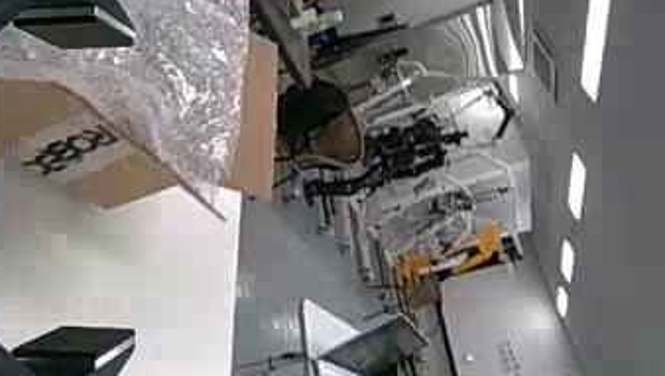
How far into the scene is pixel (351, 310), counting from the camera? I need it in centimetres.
389.6 centimetres
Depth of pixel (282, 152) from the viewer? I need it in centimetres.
212.3 centimetres
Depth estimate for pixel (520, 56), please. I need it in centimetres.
512.2 centimetres
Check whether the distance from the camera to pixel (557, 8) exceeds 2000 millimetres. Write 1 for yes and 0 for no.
1
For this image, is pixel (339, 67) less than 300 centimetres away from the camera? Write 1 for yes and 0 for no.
0
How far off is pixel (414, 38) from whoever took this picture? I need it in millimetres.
4726 millimetres
